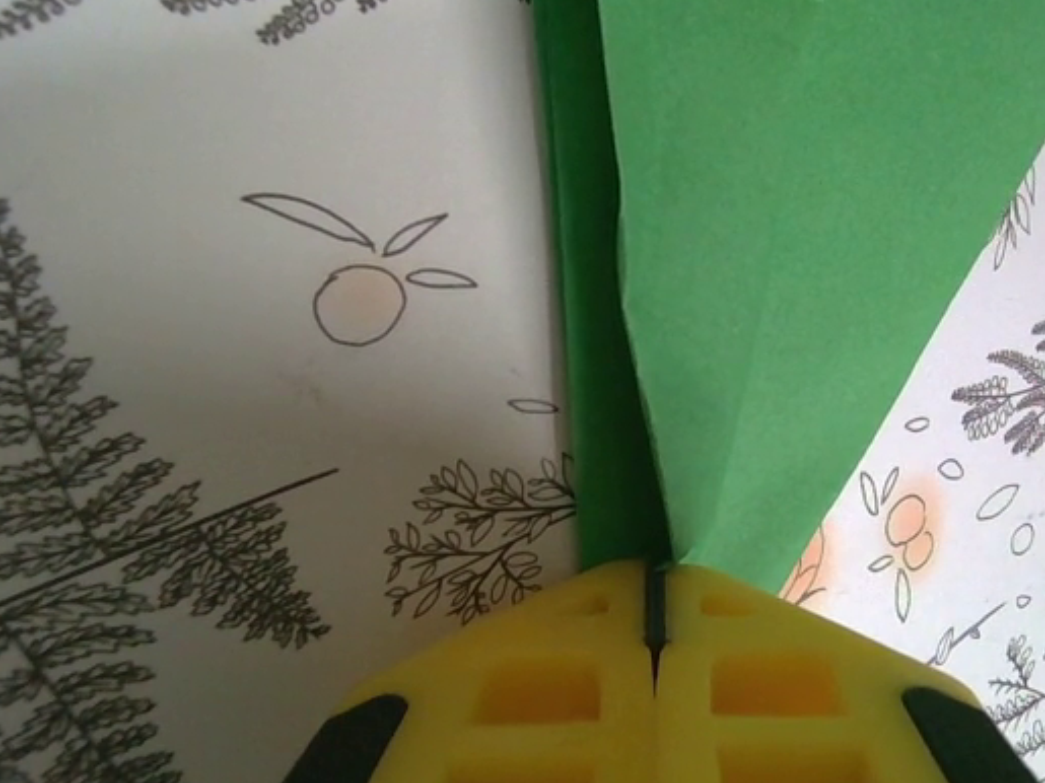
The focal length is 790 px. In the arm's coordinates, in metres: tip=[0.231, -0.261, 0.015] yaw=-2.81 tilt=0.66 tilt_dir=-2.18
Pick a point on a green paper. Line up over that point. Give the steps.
Green paper: pixel (841, 82)
Spot straight below the gripper: (639, 595)
Error right in the picture ~ 0.027 m
Error up in the picture ~ 0.063 m
Picture right, in the arm's axes = (cos(yaw), sin(yaw)) = (cos(-2.81), sin(-2.81)) = (-0.946, -0.326)
Picture up, in the arm's axes = (-sin(yaw), cos(yaw)) = (0.326, -0.946)
Move = error right * picture right + error up * picture up = 0.027 * (-0.946, -0.326) + 0.063 * (0.326, -0.946) = (-0.005, -0.068) m
Goal = tip + move = (0.231, -0.261) + (-0.005, -0.068) = (0.226, -0.329) m
Distance to move = sqrt((-0.005)**2 + (-0.068)**2) = 0.068 m
Lined up before the move (within 0.02 m)? 0.068 >= 0.02, so no
